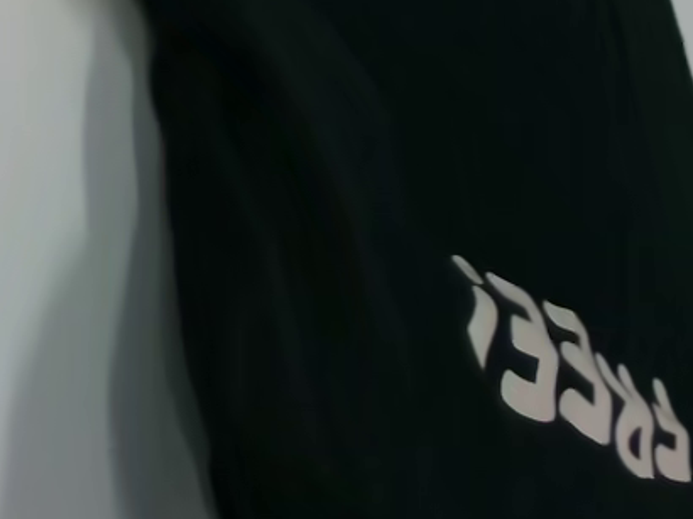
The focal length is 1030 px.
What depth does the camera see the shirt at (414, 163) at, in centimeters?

approximately 35.5 cm

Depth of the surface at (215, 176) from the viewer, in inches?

approximately 9.2 in

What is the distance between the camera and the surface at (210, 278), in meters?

approximately 0.227 m

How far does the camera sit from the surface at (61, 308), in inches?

approximately 8.2 in

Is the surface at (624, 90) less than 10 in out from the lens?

no

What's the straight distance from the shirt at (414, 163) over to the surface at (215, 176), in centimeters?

approximately 13.2 cm

